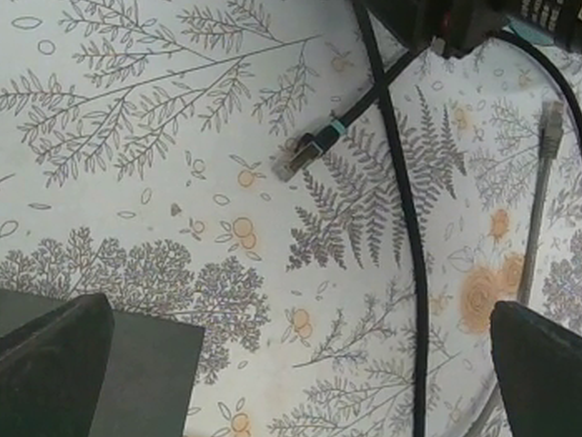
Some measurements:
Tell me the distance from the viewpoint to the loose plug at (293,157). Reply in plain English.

The range from the camera to the loose plug at (293,157) is 33.9 cm.

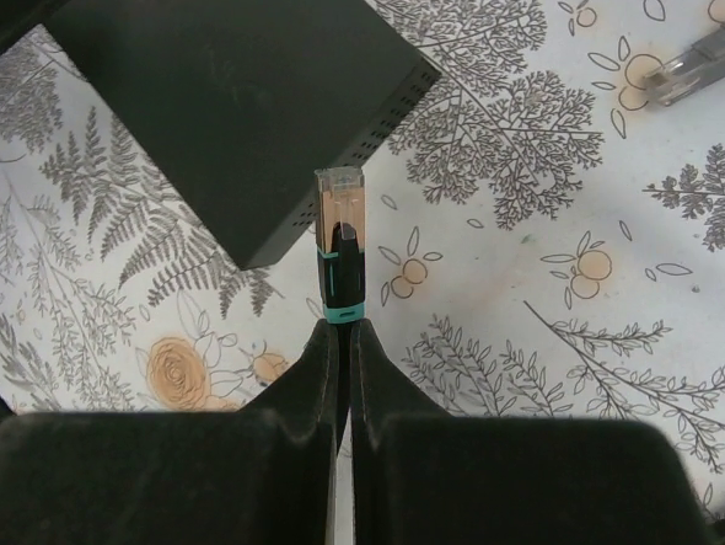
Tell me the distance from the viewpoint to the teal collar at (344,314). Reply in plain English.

The range from the camera to the teal collar at (344,314) is 13.3 cm.

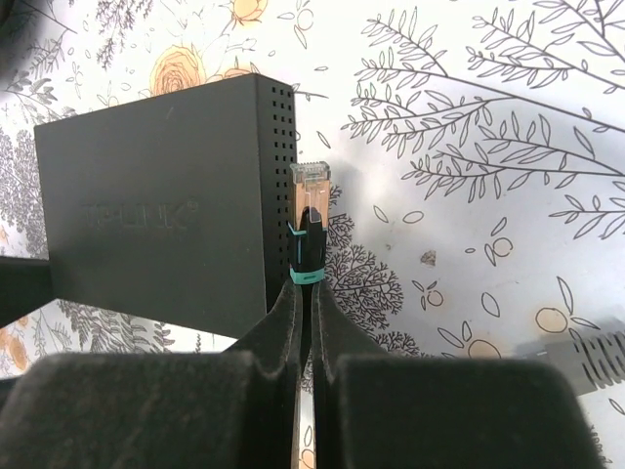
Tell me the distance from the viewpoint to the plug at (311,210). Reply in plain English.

The range from the camera to the plug at (311,210) is 12.3 cm.

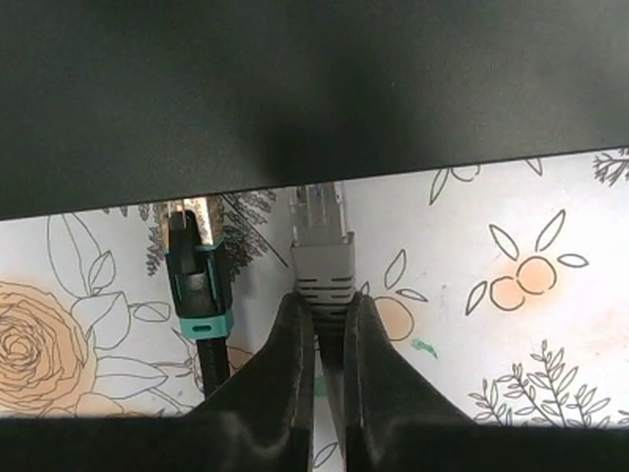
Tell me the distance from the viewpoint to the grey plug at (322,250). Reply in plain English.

The range from the camera to the grey plug at (322,250) is 13.4 cm.

